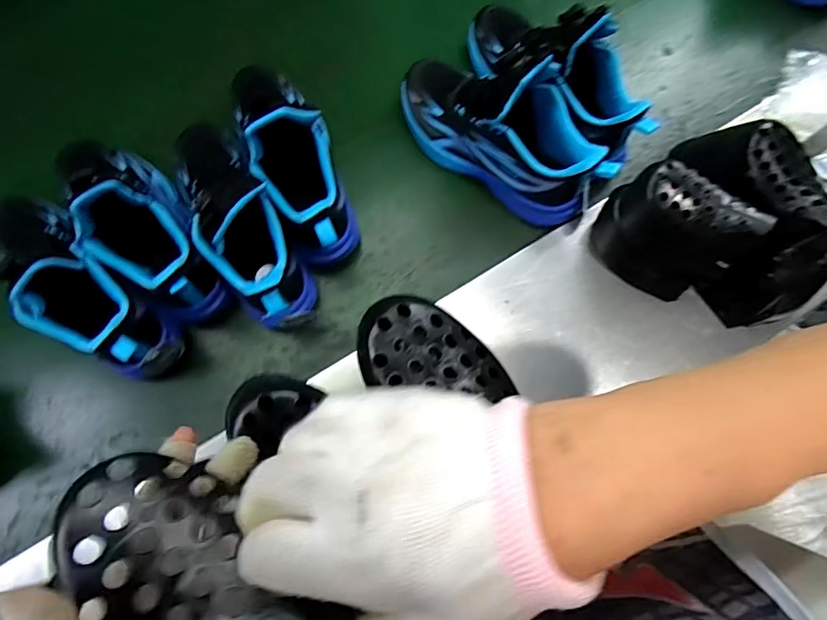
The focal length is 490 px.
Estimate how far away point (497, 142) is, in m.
0.500
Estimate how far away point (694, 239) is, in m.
0.487
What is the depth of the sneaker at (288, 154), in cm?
54.5
